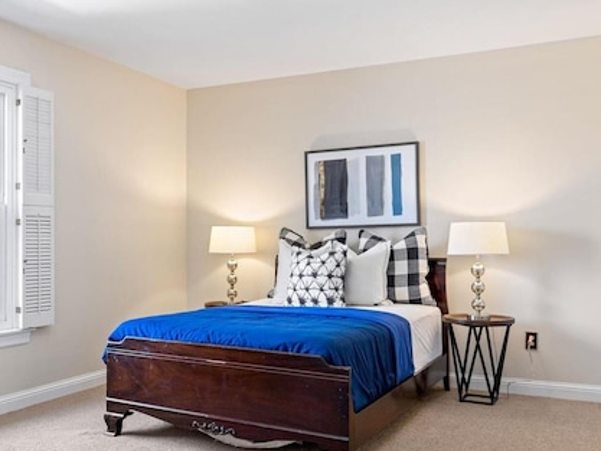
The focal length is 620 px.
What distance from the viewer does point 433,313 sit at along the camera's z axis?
4.21 metres

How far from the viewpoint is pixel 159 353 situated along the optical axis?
3218 millimetres

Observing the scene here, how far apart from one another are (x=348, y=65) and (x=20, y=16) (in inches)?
94.4

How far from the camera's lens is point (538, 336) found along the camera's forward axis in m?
4.44

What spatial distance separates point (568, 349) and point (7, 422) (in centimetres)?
367

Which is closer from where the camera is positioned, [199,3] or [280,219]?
[199,3]

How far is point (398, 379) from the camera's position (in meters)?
3.39

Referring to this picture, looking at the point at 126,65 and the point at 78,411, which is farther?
the point at 126,65

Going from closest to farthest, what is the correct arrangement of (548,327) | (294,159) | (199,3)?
(199,3)
(548,327)
(294,159)

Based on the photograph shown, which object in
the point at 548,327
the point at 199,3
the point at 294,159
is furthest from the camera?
the point at 294,159

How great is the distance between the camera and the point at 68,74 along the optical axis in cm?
435

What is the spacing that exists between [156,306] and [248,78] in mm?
2082

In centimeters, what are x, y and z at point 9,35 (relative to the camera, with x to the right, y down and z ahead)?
(-185, -121, 390)

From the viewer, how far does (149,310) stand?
5.12m

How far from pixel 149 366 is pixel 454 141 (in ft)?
9.13

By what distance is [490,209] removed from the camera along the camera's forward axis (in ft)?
15.1

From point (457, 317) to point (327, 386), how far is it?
1.68 m

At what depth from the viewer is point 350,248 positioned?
485cm

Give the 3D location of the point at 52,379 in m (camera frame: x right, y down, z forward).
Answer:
(-1.71, 1.06, 4.15)

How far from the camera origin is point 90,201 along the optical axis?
4.51m

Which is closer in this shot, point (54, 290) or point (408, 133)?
point (54, 290)

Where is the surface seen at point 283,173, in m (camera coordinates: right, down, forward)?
(-0.15, -0.43, 5.26)

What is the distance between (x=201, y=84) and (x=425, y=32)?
2110 mm
